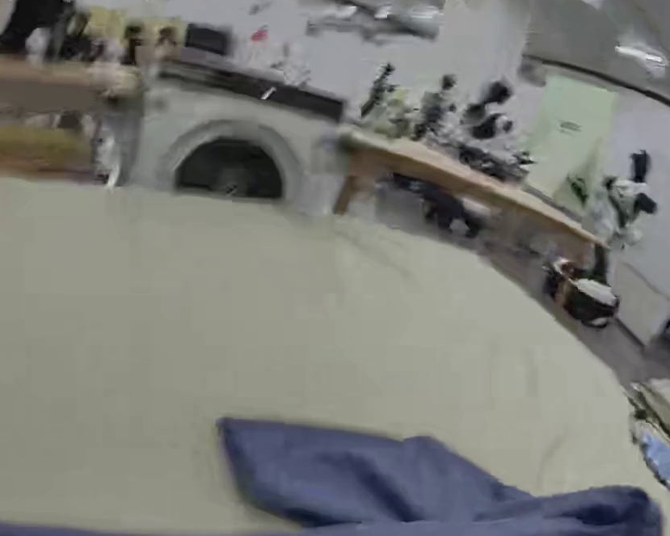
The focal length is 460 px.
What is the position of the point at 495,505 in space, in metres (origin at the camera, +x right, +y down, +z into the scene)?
(0.162, 0.205, 0.382)

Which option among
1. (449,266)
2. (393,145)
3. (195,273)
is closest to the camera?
(195,273)

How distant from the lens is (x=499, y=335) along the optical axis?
0.817m

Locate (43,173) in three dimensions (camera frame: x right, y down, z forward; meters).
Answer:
(-0.827, -0.313, 1.153)

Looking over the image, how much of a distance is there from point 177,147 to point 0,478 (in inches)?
44.24

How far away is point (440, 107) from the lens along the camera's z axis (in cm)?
542.3

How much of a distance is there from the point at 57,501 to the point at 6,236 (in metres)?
0.417

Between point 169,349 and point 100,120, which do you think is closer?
point 169,349

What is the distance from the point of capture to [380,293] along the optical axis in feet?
2.460

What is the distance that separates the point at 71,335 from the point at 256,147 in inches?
40.83

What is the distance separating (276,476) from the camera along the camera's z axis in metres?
0.313

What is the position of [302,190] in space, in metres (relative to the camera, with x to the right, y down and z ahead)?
(-0.094, -0.244, 1.456)

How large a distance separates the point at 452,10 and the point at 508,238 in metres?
3.773

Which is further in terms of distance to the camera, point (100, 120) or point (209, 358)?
point (100, 120)

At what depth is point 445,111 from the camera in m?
5.373

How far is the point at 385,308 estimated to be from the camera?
700 millimetres

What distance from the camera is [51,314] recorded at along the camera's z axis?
1.261ft

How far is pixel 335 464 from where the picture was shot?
34.5 centimetres

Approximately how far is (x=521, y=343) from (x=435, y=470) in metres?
0.514

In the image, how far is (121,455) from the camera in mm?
280

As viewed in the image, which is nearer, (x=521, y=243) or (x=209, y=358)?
(x=209, y=358)

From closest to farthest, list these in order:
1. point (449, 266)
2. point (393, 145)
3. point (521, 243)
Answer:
point (449, 266), point (393, 145), point (521, 243)

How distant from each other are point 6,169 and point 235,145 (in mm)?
679
